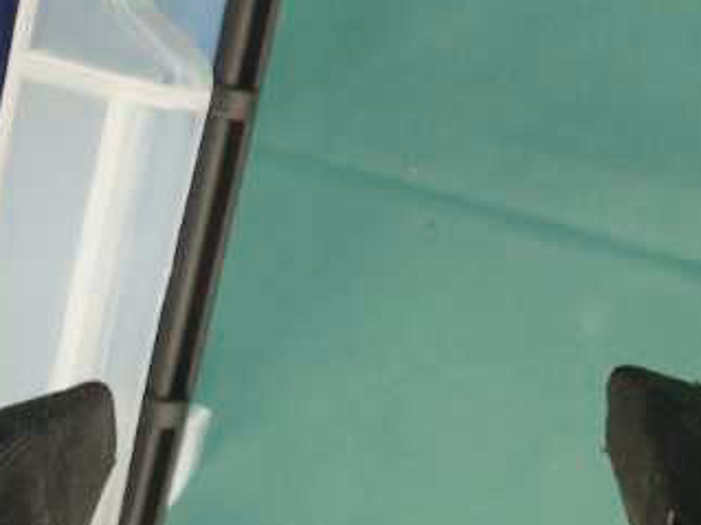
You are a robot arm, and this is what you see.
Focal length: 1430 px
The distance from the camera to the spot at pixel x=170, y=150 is 0.206 m.
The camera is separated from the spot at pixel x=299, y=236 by 0.370 m.
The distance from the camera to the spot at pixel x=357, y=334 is 0.373 m.
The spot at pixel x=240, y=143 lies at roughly 0.263 m from the camera.
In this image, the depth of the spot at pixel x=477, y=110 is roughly 0.358 m.
